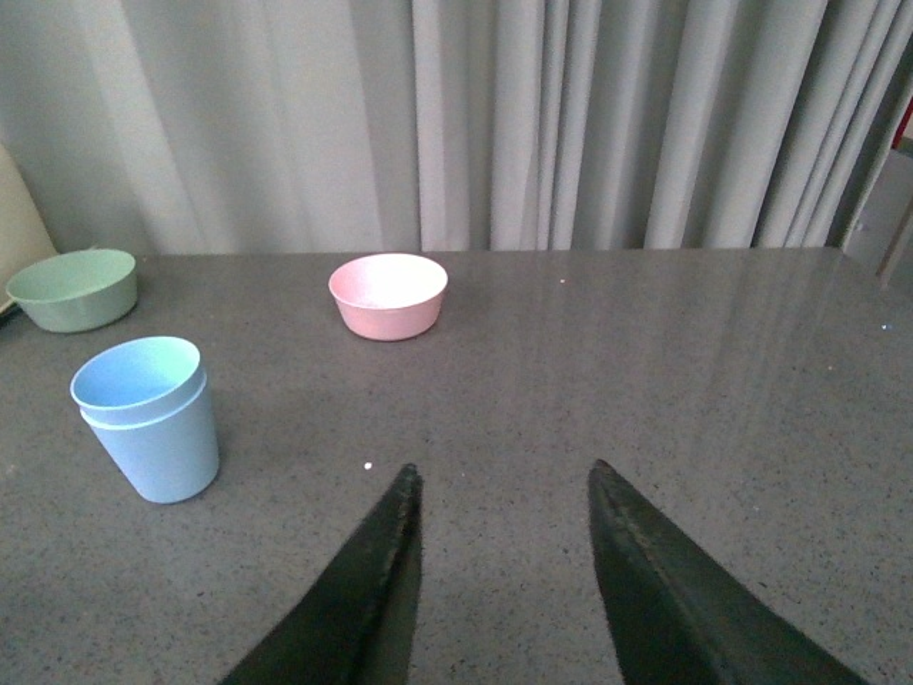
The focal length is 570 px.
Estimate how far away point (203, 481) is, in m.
0.40
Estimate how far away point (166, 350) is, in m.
0.39
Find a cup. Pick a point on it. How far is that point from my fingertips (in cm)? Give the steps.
Where the fingertips would meet: at (501, 476), depth ≈ 10.0 cm
Cup: at (160, 455), depth ≈ 36.0 cm
Forward = object depth - fingertip depth = 36.0 - 10.0 = 26.0 cm
Right of the fingertips ≈ -19.7 cm
Down from the fingertips ≈ 4.6 cm
Total distance = √(forward² + right² + down²) = √(26.0² + (-19.7)² + 4.6²) = 32.9 cm
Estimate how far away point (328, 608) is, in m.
0.07
